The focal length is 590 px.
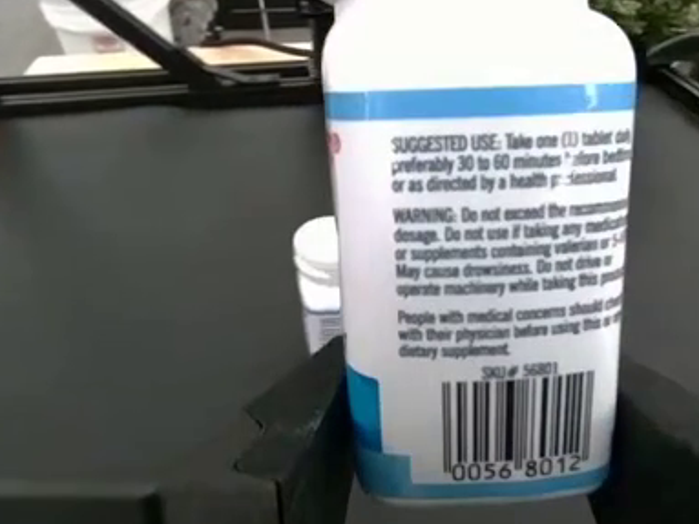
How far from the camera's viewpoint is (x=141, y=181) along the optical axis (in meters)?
0.512

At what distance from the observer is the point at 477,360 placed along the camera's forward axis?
0.240 ft

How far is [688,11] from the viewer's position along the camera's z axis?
1.600 feet

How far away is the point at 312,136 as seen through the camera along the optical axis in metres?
0.568

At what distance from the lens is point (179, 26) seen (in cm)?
278.8

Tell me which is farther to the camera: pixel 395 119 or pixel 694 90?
pixel 694 90

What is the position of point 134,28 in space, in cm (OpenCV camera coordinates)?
(-20.4, -22.3, 57.7)

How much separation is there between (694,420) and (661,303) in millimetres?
350

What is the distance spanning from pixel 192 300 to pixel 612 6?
42.6 cm

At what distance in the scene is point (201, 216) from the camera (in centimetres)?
47.1

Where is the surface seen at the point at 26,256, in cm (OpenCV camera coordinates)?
(-22.9, -0.4, 44.0)

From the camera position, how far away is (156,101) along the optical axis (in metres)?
0.623

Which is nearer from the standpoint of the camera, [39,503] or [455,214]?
[39,503]

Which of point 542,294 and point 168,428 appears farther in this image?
point 168,428

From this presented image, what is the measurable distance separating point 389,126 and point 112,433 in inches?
11.82

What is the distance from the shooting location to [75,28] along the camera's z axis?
2114mm

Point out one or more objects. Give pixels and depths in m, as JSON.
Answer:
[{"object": "black counter", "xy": [88, 289], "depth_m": 0.409}]

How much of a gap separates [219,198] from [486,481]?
436 millimetres
